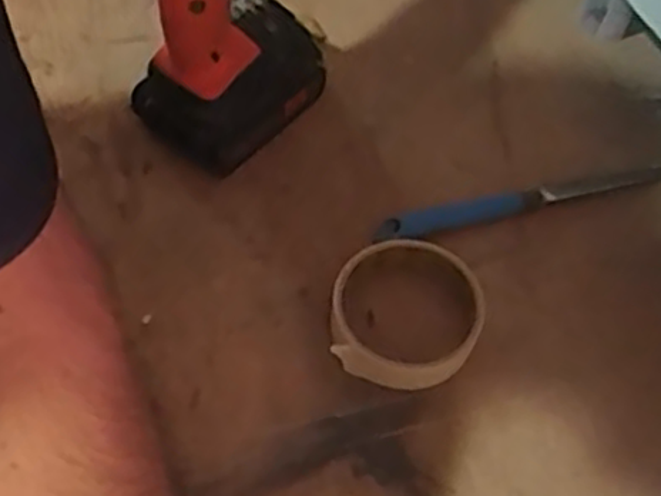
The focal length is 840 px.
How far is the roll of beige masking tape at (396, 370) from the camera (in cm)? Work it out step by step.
Endpoints: (329, 316), (485, 315)
Real size: about 8.9 cm
Size in the image = sqrt((485 - 329)^2 + (316 - 315)^2) = 156 px
Depth = focal length * real size / size in the image = 840 * 8.9 / 156 = 47.9 cm
